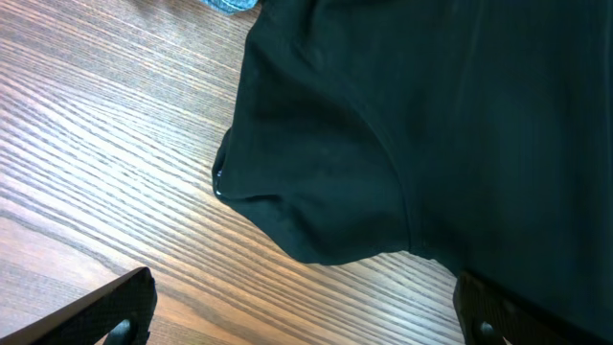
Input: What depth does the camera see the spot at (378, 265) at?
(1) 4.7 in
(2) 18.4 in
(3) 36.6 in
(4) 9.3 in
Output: (4)
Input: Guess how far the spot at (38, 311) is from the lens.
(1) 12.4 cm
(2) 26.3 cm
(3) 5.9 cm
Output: (2)
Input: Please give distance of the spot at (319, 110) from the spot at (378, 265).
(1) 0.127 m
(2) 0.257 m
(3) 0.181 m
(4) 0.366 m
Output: (1)
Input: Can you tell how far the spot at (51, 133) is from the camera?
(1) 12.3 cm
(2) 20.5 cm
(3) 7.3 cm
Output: (2)
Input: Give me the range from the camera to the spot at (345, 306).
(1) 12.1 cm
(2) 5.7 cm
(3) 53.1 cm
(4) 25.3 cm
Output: (4)
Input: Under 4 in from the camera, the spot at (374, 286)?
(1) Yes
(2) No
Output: (2)
